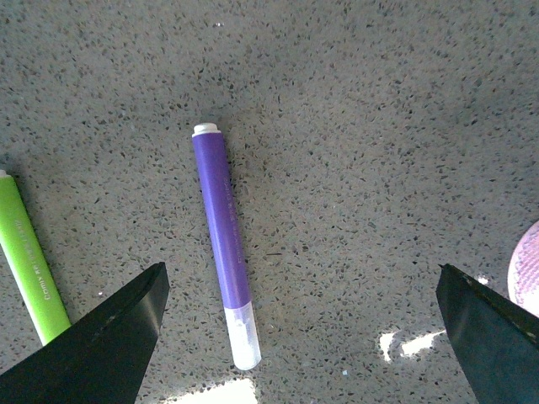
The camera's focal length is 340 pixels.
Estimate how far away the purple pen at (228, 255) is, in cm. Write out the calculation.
Physical size ≈ 12.9 cm
Edge pixels: (204, 123), (250, 368)
Size in pixels = sqrt((250 - 204)^2 + (368 - 123)^2) = 249 px
Distance = focal length * physical size / size in pixels = 340 * 12.9 / 249 = 17.6 cm
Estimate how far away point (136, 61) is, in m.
0.175
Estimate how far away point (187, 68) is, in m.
0.175
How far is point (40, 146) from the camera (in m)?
0.180
